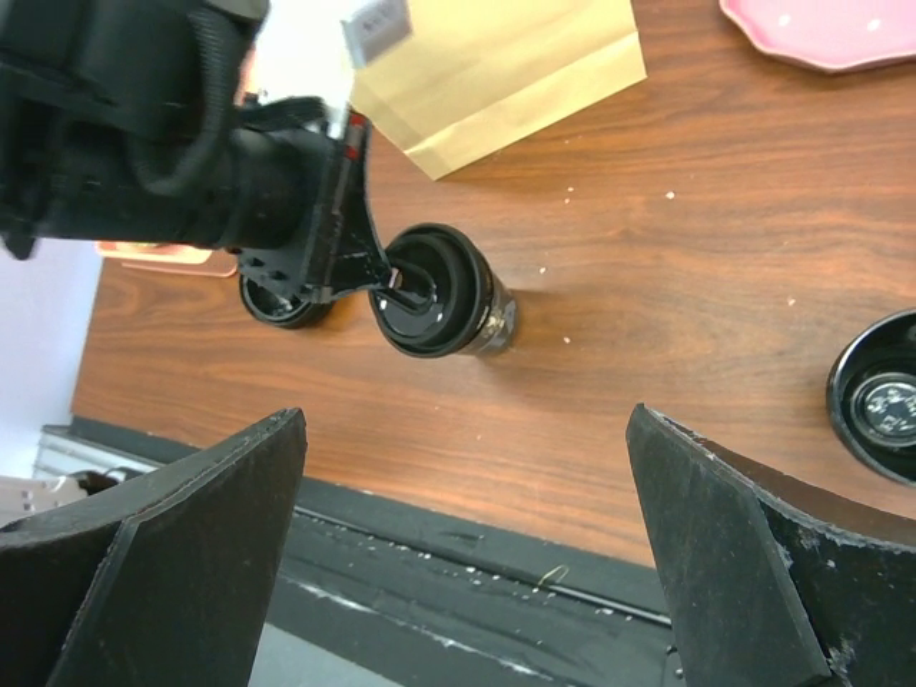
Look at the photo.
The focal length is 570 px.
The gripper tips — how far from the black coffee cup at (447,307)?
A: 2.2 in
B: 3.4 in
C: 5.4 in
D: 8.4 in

D

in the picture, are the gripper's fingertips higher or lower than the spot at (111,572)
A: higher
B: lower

A

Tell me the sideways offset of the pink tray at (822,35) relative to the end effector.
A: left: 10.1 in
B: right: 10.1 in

B

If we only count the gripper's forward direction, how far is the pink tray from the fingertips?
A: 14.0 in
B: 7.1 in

A

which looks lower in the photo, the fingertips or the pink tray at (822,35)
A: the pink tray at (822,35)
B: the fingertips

B

